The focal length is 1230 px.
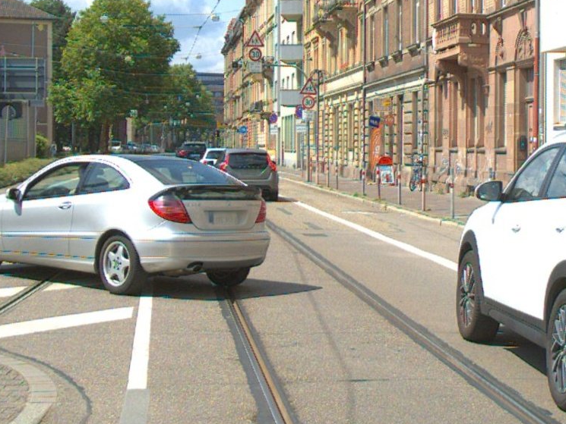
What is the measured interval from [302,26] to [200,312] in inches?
2637

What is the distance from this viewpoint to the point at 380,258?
17.2m

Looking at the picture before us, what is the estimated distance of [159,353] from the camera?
924 centimetres

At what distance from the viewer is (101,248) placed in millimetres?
12897

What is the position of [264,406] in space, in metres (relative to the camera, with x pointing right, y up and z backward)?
(-0.11, -1.11, -7.42)

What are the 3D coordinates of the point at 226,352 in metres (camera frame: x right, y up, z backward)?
(-0.42, -1.01, -9.37)

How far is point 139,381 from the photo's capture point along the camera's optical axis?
8095 millimetres

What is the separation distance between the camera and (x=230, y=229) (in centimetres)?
1255

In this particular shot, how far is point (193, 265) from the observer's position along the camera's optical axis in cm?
1232

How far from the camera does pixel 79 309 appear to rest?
11.7 meters

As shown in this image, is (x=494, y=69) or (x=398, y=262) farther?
(x=494, y=69)

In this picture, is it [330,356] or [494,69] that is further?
[494,69]

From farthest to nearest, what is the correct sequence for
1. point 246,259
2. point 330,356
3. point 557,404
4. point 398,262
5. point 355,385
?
point 398,262, point 246,259, point 330,356, point 355,385, point 557,404

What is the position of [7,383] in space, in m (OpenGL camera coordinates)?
(-1.75, -1.04, -7.97)

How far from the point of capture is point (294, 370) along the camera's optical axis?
861 cm

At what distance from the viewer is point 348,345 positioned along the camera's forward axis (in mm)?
9548

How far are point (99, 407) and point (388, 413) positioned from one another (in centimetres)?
169

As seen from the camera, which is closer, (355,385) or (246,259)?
(355,385)

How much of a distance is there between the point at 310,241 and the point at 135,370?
11419 millimetres

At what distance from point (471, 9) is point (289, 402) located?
97.1 feet

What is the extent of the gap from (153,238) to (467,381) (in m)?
4.96

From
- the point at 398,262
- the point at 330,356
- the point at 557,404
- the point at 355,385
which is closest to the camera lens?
the point at 557,404

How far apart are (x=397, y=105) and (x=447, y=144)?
27.8 feet
